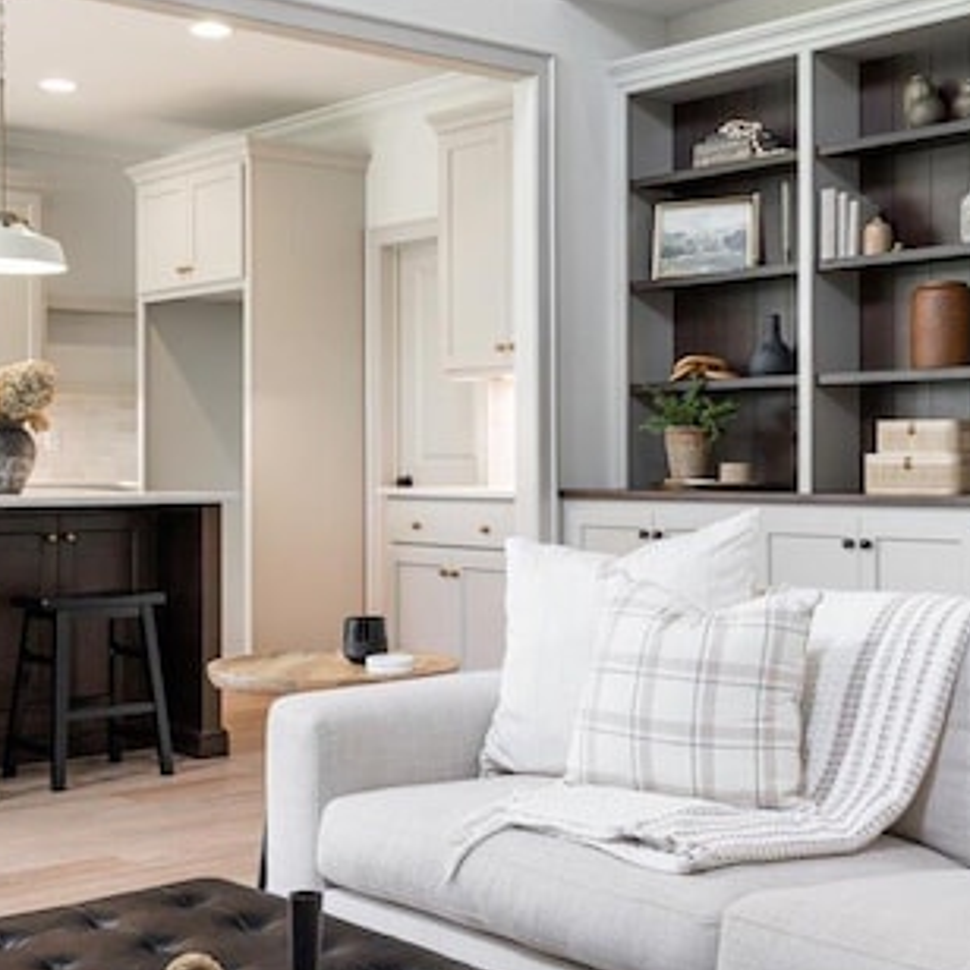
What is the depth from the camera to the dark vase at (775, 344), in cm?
544.9
